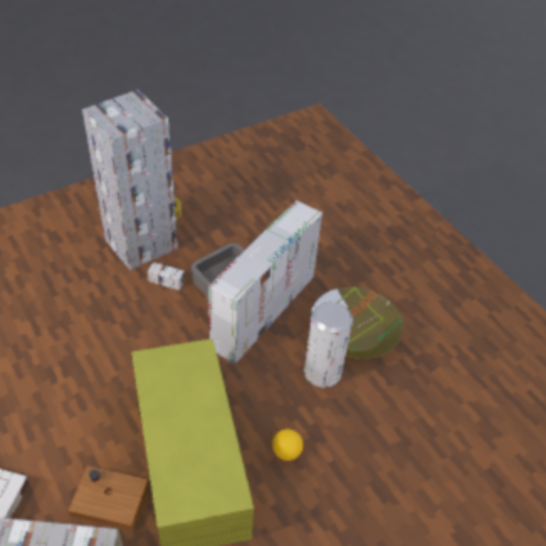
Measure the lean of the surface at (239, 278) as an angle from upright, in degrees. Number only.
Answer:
90
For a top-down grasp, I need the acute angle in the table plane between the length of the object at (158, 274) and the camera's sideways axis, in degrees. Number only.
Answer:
19
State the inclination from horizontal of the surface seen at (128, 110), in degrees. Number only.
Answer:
0
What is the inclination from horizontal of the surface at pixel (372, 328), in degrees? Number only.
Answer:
0
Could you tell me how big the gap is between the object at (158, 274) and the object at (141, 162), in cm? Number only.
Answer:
2.6
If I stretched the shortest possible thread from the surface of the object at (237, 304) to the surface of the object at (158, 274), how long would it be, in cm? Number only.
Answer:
11.1
